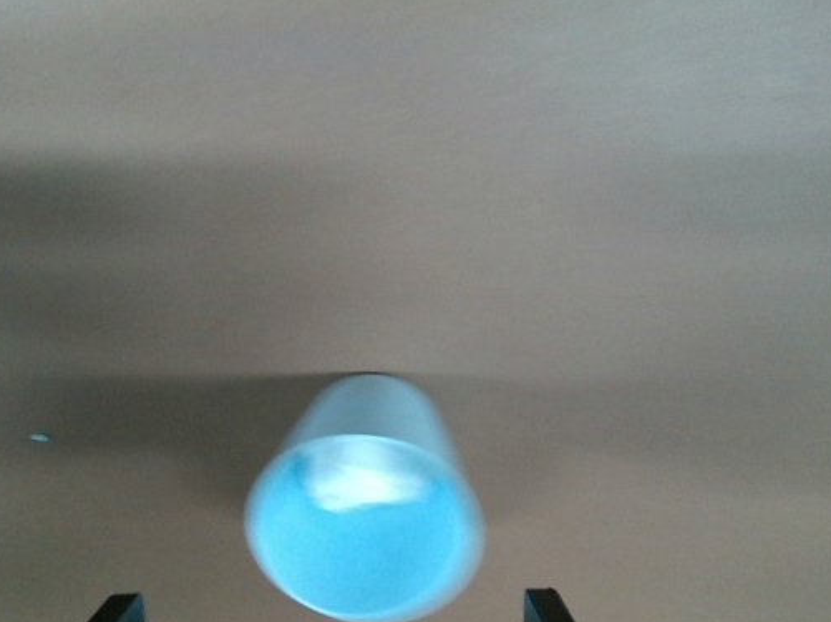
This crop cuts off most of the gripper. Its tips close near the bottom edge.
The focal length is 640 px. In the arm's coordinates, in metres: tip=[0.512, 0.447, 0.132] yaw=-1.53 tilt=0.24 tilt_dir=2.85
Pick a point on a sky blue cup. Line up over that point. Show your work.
Sky blue cup: at (360, 544)
Going straight down, the gripper lands at: (377, 395)
Offset right in the picture: about -0.003 m
Offset up in the picture: about -0.042 m
Picture right, in the arm's axes = (cos(yaw), sin(yaw)) = (cos(-1.53), sin(-1.53)) = (0.041, -0.999)
Picture up, in the arm's axes = (-sin(yaw), cos(yaw)) = (0.999, 0.041)
Move = offset right * picture right + offset up * picture up = -0.003 * (0.041, -0.999) + (-0.042) * (0.999, 0.041) = (-0.042, 0.001) m
Target = tip + move = (0.512, 0.447) + (-0.042, 0.001) = (0.470, 0.448) m
Length of the move = sqrt((-0.042)^2 + 0.001^2) = 0.042 m
Already lined up (within 0.02 m)? 0.042 >= 0.02, so no
